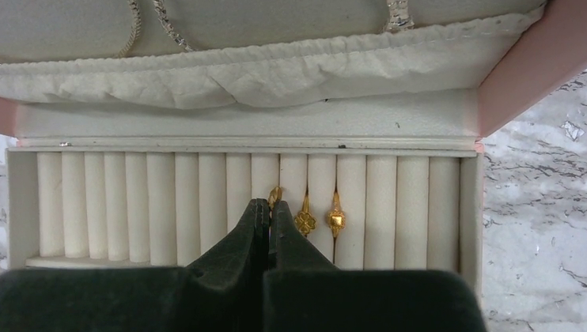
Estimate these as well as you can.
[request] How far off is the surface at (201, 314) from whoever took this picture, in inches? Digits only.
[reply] 1.6
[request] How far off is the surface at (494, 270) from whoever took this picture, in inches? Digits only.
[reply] 8.2
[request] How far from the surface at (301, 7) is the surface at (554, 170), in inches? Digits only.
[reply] 7.5
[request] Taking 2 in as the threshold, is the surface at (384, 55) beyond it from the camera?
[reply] Yes
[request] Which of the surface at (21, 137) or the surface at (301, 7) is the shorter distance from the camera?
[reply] surface at (301, 7)
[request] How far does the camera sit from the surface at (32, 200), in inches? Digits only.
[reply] 7.1
